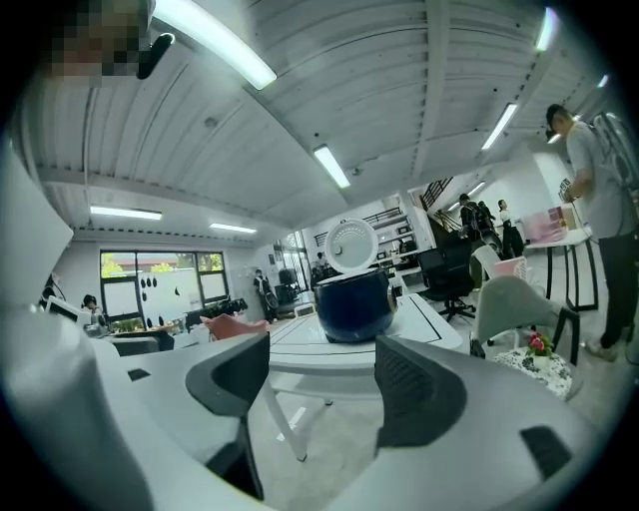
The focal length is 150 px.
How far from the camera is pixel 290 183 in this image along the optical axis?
2698mm

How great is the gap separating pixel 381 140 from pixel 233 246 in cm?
505.3

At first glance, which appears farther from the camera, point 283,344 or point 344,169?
point 344,169

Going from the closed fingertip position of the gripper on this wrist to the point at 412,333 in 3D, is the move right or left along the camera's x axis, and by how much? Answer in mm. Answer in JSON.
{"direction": "right", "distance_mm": 298}

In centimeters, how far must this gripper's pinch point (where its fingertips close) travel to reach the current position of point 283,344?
60.2

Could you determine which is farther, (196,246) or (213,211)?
(196,246)

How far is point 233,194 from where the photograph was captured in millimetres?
2502

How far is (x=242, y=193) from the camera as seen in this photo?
2.563 meters

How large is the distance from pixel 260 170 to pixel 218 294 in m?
3.868

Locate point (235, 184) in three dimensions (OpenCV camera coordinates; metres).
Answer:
(-1.470, -1.324, 2.253)

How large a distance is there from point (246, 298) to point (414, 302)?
4.605m

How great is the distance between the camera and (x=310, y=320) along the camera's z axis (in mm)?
870

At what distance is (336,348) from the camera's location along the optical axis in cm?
46.1

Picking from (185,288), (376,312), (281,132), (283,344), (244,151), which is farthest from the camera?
(185,288)

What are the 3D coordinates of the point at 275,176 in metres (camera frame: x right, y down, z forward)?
(-0.786, -1.481, 2.390)

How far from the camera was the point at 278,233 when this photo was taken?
493.8cm

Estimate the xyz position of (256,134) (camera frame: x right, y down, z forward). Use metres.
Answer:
(-0.793, -1.573, 1.470)

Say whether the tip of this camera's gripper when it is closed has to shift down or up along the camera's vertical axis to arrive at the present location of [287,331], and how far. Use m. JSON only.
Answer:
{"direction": "down", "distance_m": 0.337}

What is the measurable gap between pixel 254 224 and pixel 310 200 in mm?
1599

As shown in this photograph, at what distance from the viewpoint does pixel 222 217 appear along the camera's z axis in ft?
9.590

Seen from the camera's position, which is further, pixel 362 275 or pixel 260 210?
pixel 260 210

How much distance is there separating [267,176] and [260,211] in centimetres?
126.7

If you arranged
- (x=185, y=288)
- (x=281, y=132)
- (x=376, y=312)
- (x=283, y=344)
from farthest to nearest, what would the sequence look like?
(x=185, y=288) → (x=281, y=132) → (x=283, y=344) → (x=376, y=312)

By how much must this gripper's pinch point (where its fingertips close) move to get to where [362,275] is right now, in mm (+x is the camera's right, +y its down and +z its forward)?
(139, -5, 342)

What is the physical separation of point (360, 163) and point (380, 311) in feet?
9.902

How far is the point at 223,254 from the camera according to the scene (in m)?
4.493

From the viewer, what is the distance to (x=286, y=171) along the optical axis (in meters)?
2.336
